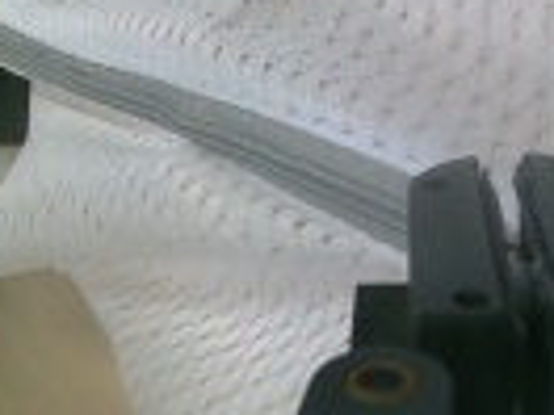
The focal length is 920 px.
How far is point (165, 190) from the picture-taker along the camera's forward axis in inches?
8.47

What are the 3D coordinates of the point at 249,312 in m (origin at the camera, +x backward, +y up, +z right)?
(-0.208, -0.023, -0.005)

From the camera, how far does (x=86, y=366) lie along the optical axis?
0.30 metres

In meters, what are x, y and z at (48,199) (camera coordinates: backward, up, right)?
(-0.252, 0.002, -0.058)

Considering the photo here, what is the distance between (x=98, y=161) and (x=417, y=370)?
17.7 centimetres

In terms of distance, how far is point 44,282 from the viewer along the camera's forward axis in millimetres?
343

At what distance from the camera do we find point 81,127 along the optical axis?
0.817 ft

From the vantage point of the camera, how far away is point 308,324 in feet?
0.64

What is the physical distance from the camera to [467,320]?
0.08 m

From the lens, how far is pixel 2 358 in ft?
1.15

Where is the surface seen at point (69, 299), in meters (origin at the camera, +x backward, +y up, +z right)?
(-0.323, -0.031, -0.068)

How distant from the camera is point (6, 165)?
275 millimetres

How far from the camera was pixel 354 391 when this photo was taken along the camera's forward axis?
6.9cm
